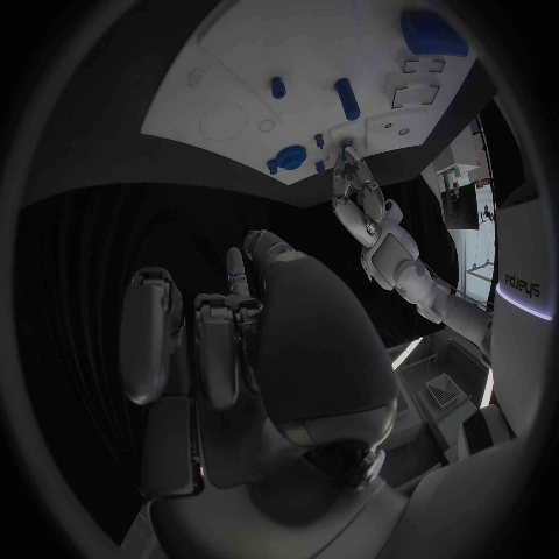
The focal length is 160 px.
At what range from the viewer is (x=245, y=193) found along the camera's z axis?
427 millimetres

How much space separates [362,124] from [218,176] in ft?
0.94

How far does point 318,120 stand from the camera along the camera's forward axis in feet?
0.61

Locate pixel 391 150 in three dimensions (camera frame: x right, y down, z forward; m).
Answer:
(0.293, -0.260, 0.278)

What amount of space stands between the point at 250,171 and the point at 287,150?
0.10 meters

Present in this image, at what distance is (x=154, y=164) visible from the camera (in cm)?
17.3

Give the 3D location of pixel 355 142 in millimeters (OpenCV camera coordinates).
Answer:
(159, -218, 242)

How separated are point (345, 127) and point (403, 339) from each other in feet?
4.72

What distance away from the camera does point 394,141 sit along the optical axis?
0.23 metres

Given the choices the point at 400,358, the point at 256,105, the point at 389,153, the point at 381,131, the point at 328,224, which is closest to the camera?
the point at 256,105

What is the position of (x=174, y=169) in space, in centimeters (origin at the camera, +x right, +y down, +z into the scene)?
(-17.5, -15.0, 20.7)

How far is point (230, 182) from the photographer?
1.080 ft

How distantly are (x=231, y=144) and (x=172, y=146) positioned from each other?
0.09 metres

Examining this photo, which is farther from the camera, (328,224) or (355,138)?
(328,224)

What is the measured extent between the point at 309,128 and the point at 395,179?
579 millimetres

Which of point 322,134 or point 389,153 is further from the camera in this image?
point 389,153

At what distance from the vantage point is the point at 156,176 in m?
0.20

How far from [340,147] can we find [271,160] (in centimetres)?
14.1

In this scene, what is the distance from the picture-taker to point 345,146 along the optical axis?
0.799 feet

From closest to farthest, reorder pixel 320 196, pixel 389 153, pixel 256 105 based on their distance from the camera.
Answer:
pixel 256 105, pixel 389 153, pixel 320 196

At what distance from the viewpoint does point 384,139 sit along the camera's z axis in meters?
0.22

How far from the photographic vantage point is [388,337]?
1048mm

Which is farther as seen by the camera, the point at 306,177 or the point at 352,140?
the point at 306,177
